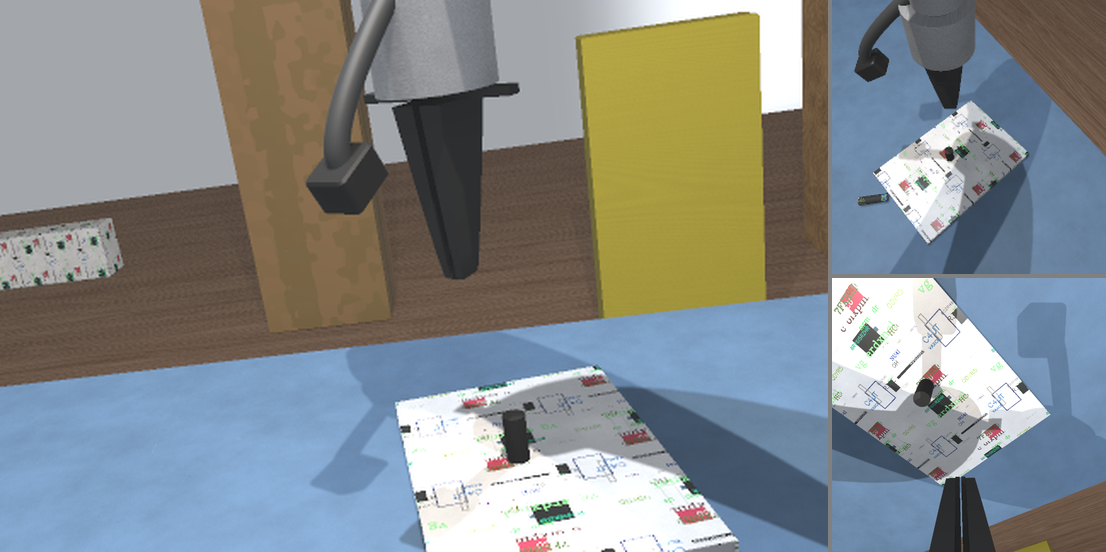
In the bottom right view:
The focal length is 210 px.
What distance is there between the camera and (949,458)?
253 millimetres

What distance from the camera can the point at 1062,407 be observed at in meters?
0.24

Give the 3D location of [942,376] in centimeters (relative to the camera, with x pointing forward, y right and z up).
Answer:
(20.3, -2.7, 3.8)

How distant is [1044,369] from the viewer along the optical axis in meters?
0.22

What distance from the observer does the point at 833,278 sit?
15.8 centimetres

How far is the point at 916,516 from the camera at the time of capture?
321 millimetres

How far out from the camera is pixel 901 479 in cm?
28.1

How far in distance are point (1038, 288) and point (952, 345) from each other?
0.09 m

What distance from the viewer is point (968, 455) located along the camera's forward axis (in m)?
0.25

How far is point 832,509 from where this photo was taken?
30.5 cm

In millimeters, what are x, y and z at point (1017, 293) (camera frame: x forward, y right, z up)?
(182, 41, 104)

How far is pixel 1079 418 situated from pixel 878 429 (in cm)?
22.9

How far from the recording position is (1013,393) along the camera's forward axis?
21.6 cm

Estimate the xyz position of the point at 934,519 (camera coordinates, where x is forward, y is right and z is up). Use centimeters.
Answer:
(32.6, -5.5, -16.4)
